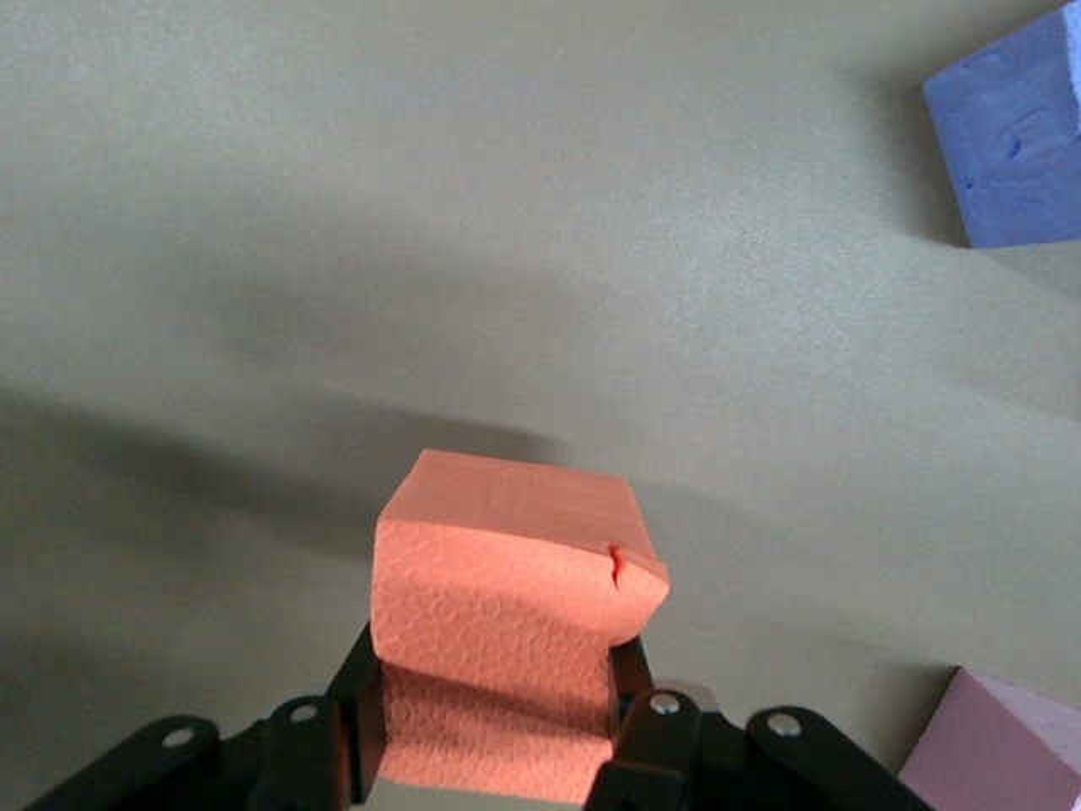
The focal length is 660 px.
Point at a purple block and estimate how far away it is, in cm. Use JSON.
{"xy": [1012, 124], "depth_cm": 18.2}
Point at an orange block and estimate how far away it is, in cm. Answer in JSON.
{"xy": [507, 615], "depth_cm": 13.1}
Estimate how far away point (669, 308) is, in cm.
23.0
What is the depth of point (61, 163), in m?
0.23
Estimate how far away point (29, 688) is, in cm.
26.7
